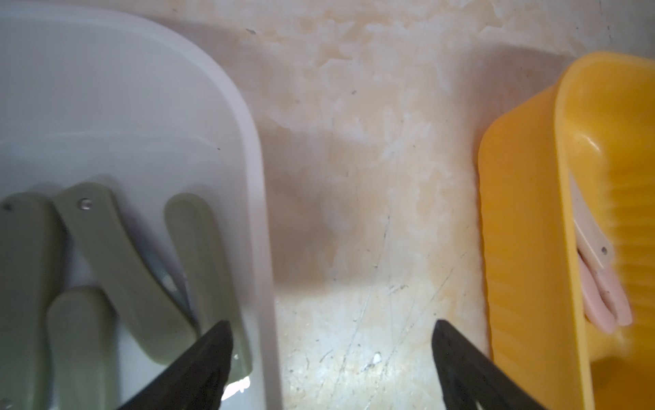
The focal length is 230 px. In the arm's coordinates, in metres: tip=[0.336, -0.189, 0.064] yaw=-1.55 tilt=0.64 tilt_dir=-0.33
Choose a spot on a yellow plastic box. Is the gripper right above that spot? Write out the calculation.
Yellow plastic box: at (583, 128)
Going straight down, the gripper lands at: (310, 298)
Error right in the picture ≈ 0.244 m
Error up in the picture ≈ 0.123 m
Picture right, in the arm's axes = (cos(yaw), sin(yaw)) = (cos(-1.55), sin(-1.55)) = (0.021, -1.000)
Picture up, in the arm's axes = (-sin(yaw), cos(yaw)) = (1.000, 0.021)
Move = error right · picture right + error up · picture up = 0.244 · (0.021, -1.000) + 0.123 · (1.000, 0.021) = (0.128, -0.241) m
New position = tip + move = (0.336, -0.189) + (0.128, -0.241) = (0.464, -0.430) m
Distance to move = √(0.128² + (-0.241)²) = 0.273 m
Lined up (within 0.02 m)? 0.273 ≥ 0.02, so no
